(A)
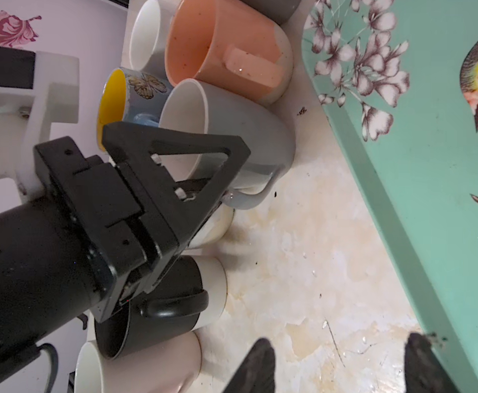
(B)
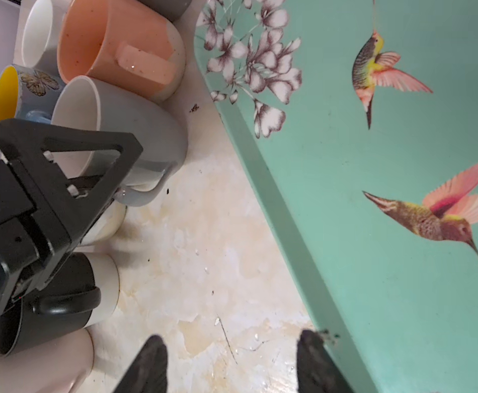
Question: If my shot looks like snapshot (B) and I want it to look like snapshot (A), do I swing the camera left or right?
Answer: left

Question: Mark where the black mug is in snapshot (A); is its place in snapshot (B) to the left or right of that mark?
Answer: left

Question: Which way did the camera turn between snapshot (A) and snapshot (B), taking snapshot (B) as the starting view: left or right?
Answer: left

